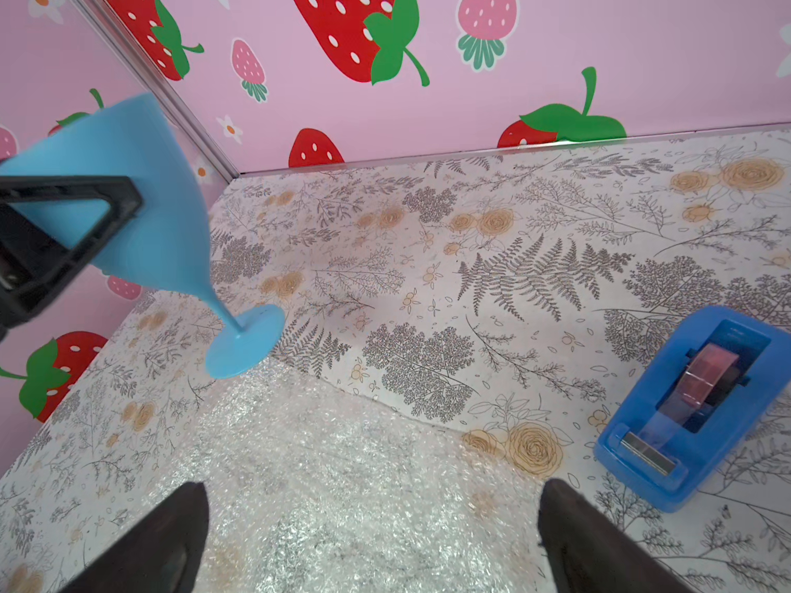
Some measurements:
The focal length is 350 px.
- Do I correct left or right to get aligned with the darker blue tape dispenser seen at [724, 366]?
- right
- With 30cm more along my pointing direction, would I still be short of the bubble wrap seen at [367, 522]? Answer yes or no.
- no
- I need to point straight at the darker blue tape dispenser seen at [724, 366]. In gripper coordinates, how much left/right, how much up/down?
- It's 201mm to the right and 30mm down in the gripper's frame.
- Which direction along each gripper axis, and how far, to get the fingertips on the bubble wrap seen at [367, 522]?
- The fingertips will meet the bubble wrap seen at [367, 522] after a gripper-frame move of 4mm to the left, 194mm down and 123mm forward.
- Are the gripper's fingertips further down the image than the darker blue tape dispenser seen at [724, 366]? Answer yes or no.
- Yes.
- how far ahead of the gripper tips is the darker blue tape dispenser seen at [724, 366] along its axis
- 103mm or so.
